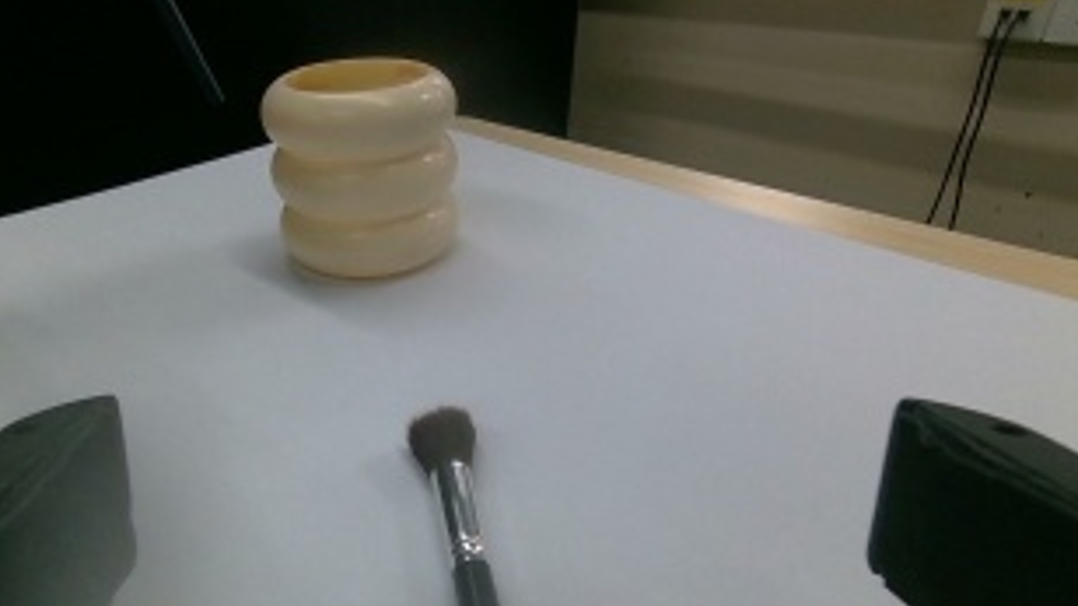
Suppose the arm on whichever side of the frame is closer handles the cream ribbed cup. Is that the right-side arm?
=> No.
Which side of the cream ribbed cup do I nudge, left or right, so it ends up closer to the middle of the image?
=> Left.
